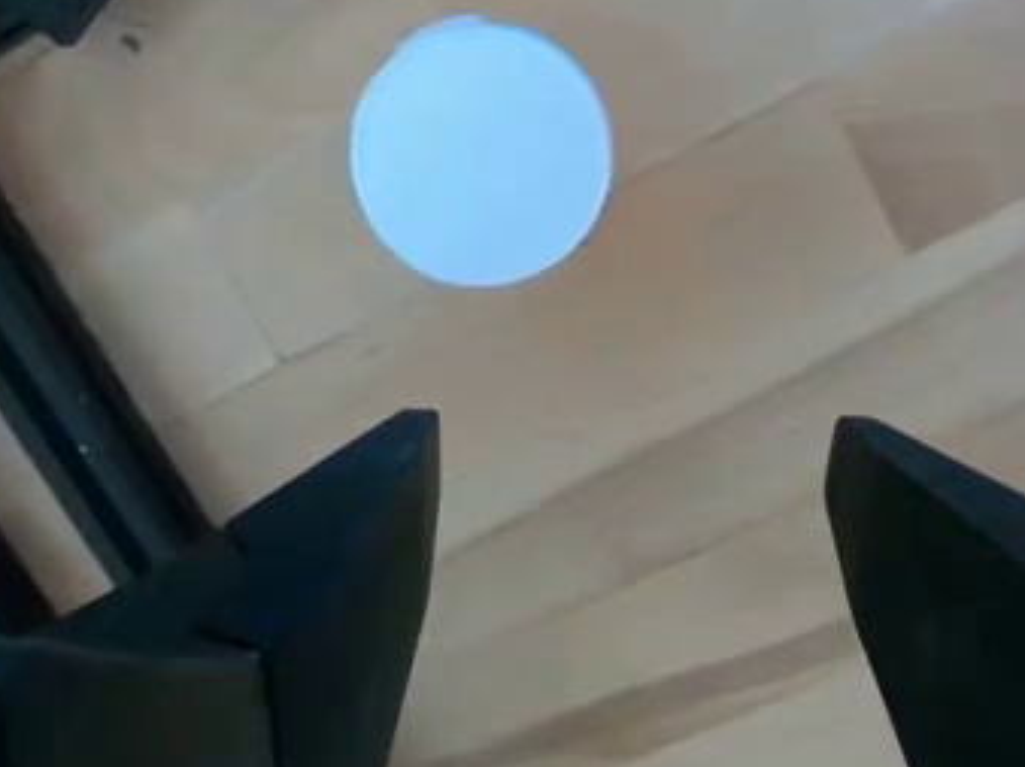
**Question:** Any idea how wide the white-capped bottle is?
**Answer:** about 4.5 cm

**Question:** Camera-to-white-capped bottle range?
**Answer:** about 16.7 cm

